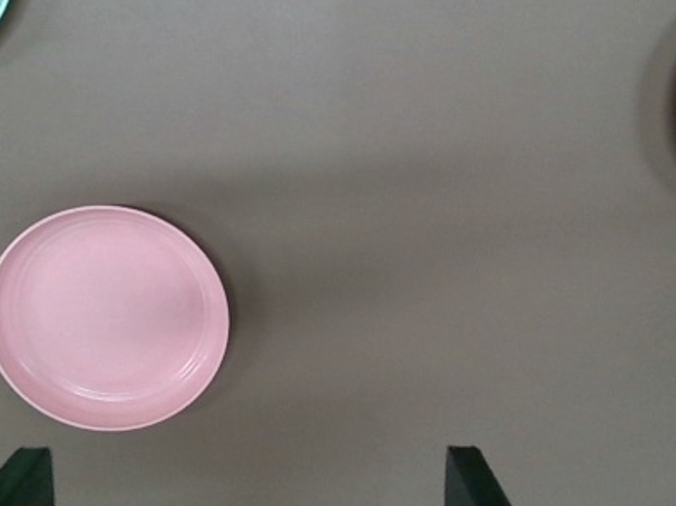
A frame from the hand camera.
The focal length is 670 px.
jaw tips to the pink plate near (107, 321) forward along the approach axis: 0.399 m
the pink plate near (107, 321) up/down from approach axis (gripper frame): down: 0.069 m
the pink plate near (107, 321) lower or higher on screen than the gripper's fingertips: higher
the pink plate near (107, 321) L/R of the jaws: left
